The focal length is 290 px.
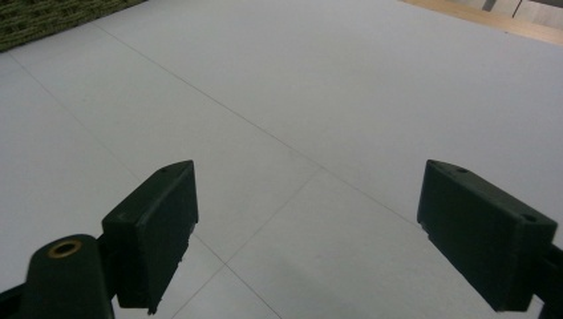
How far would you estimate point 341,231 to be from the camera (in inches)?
6.98

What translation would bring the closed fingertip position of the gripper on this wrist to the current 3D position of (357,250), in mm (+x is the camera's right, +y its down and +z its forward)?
(37, 47, 58)

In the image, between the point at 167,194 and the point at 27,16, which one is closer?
the point at 167,194

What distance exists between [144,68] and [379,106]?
0.230m

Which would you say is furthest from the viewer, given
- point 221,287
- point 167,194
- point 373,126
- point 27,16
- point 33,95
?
point 27,16

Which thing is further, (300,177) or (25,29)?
(25,29)

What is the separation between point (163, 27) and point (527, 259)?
38.4 centimetres

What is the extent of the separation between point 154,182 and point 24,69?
0.316 metres

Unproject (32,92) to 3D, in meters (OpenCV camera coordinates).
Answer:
(-0.229, -0.061, 0.265)

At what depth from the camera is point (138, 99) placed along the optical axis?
25.8 centimetres

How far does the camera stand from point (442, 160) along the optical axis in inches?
8.33

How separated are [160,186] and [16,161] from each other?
0.695ft

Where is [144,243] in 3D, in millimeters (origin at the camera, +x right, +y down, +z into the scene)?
(-31, 19, 65)

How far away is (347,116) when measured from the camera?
0.797 feet

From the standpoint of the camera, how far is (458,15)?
40.1cm

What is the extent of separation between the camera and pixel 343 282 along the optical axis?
0.158 meters

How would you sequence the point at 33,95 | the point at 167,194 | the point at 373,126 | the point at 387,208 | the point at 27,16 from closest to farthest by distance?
the point at 167,194 → the point at 387,208 → the point at 373,126 → the point at 33,95 → the point at 27,16

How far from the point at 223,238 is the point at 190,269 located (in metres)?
0.025

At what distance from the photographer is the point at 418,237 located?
175 millimetres

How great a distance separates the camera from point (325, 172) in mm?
206

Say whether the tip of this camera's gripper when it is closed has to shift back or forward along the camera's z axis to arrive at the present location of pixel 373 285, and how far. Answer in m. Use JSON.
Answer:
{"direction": "forward", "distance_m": 0.045}

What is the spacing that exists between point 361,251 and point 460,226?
9.5cm

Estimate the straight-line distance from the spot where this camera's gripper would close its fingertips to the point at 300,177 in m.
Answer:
0.091

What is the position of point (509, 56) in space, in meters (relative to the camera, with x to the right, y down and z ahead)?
(0.238, -0.106, 0.298)

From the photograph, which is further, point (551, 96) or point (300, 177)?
point (551, 96)

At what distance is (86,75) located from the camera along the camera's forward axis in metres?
0.281

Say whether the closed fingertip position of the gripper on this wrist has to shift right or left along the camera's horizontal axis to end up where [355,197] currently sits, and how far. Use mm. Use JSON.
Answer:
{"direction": "right", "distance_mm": 41}
